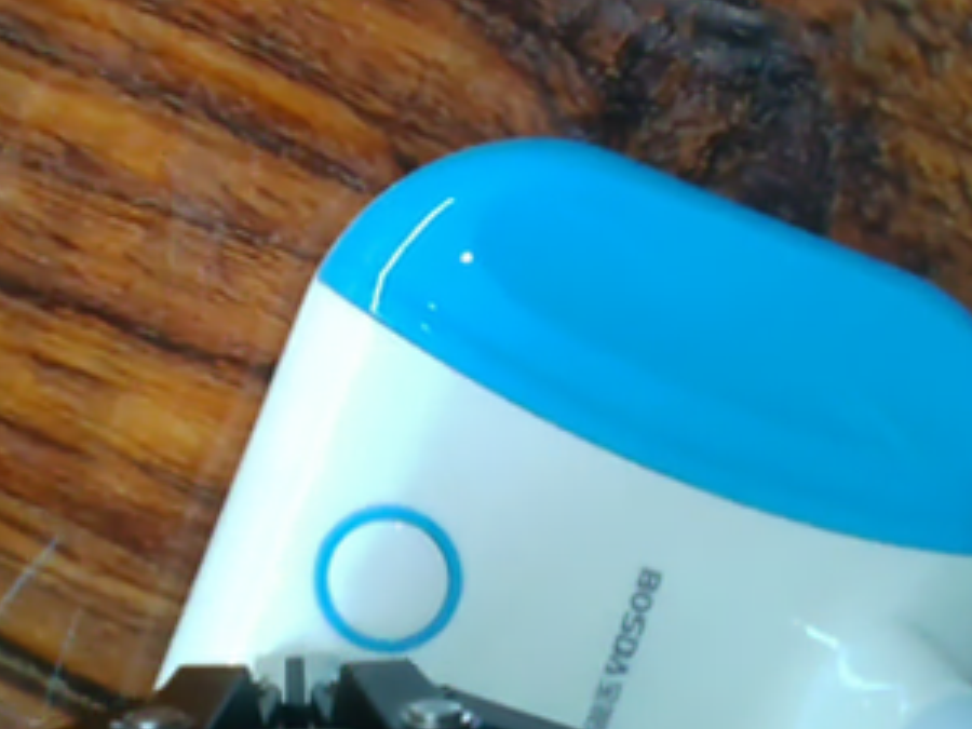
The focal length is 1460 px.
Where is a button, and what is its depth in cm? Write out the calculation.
Location: (390, 558)
Edge pixels: (317, 593), (457, 565)
Span in pixels = √((457 − 317)² + (593 − 565)²) = 143 px
Real span ≈ 2.5 cm
Depth = focal length × real span / span in pixels = 1460 × 2.5 / 143 = 25.5 cm
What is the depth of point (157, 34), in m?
0.273
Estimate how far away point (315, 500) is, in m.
0.262
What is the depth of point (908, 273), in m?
0.292
